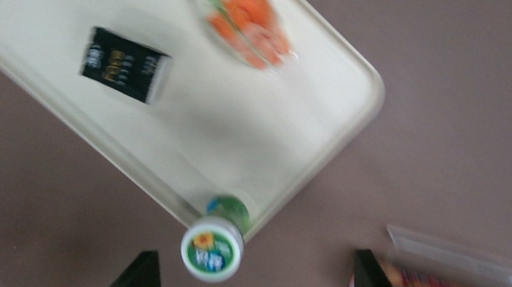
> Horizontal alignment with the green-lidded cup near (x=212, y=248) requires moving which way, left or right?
Left
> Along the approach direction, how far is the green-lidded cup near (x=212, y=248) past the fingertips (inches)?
5 inches
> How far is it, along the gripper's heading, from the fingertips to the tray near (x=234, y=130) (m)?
0.22 metres
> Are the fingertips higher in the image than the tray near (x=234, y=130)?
No
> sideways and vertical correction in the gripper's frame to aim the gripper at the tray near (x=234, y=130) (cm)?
4 centimetres left, 4 centimetres up
